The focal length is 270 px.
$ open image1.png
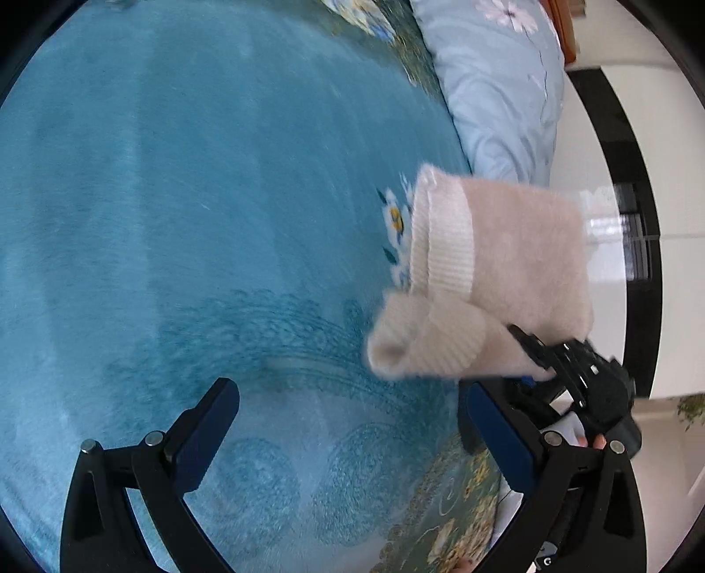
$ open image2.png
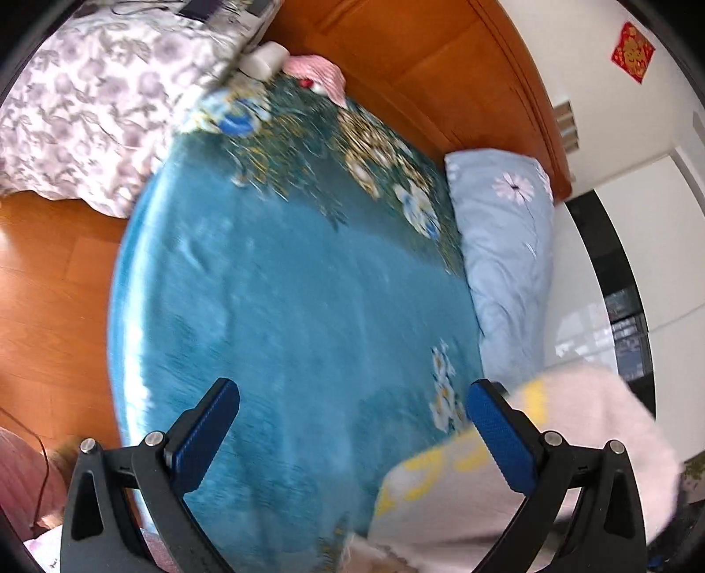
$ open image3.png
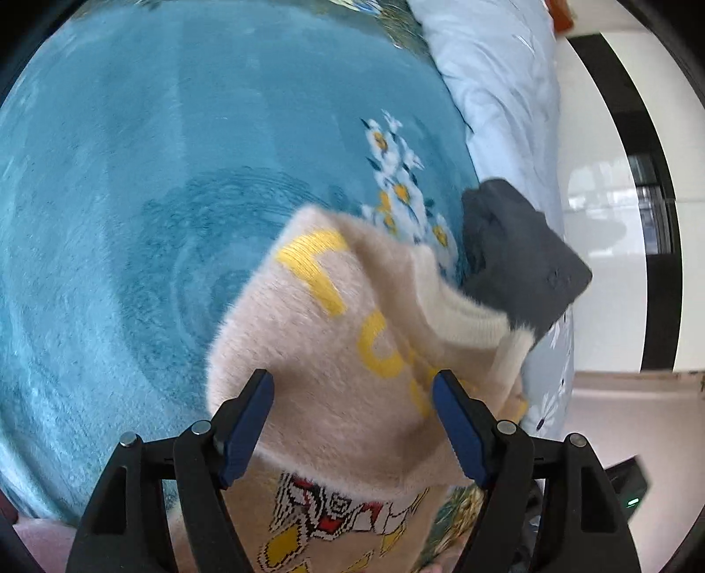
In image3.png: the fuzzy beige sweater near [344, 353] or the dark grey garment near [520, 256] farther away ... The dark grey garment.
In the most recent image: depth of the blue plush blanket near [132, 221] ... 9.5cm.
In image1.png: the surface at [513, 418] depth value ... 7.1cm.
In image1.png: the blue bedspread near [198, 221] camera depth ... 10.2cm.
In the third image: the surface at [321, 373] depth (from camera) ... 11.6cm.
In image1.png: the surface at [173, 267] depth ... 9.5cm.
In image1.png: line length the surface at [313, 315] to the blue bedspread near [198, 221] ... 7.6cm.
